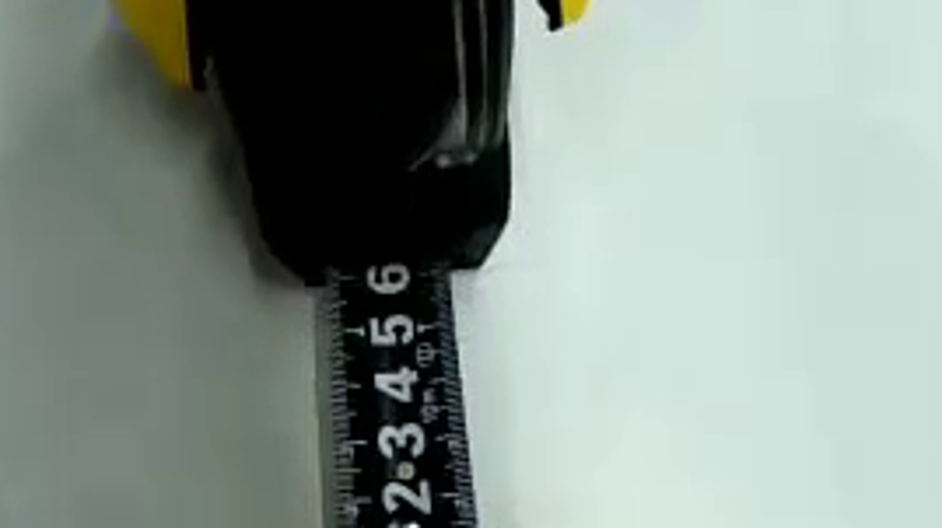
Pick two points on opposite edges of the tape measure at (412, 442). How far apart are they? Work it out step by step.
Physical size ~ 2.2 cm
Edge pixels: (332, 452), (464, 436)
Size in the image = sqrt((464 - 332)**2 + (452 - 436)**2) = 133 px
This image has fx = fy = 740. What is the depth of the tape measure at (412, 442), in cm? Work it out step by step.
Distance = focal length * physical size / size in the image = 740 * 2.2 / 133 = 12.2 cm
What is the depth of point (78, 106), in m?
0.17
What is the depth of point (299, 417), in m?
0.14
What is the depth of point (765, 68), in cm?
16.4
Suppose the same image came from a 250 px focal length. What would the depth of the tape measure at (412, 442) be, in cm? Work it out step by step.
Distance = focal length * physical size / size in the image = 250 * 2.2 / 133 = 4.1 cm
